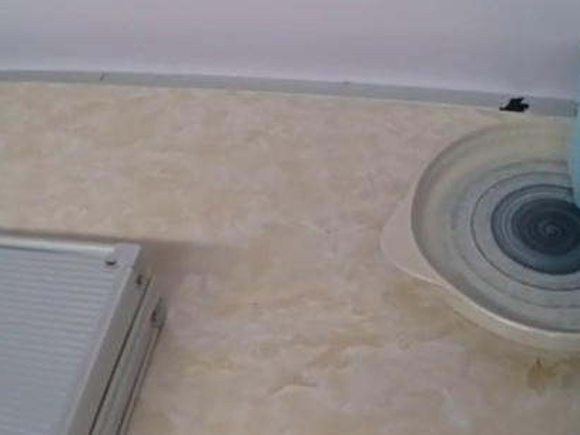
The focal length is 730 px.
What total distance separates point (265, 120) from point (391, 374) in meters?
0.246

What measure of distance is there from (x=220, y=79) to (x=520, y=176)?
0.279 metres

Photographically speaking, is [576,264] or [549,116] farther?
[549,116]

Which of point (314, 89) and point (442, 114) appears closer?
point (442, 114)

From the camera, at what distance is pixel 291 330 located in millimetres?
428

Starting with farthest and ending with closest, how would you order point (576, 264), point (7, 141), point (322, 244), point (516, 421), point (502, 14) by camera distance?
point (7, 141) → point (502, 14) → point (322, 244) → point (576, 264) → point (516, 421)

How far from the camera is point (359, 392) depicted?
39.4 cm

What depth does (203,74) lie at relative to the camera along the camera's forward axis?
0.641 meters

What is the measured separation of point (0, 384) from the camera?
13.52 inches

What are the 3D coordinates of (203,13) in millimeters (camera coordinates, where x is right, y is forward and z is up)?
(-73, 597, 171)

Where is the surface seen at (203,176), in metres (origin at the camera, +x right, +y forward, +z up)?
(-0.064, 0.530, 0.030)

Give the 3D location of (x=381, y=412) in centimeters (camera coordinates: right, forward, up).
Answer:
(5.0, 38.4, -10.6)

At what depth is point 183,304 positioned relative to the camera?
448 millimetres

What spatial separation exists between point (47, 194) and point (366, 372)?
0.281m

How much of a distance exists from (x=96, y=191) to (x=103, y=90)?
13.1 centimetres

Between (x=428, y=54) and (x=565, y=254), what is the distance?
22.1cm

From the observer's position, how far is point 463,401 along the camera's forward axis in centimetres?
38.3

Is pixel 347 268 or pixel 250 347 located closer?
pixel 250 347

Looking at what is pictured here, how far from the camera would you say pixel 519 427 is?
14.53 inches

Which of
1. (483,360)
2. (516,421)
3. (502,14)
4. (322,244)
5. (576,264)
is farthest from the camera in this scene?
(502,14)

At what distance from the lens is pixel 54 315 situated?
371mm

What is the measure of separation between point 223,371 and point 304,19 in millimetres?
305

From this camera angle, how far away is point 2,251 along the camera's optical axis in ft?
1.338
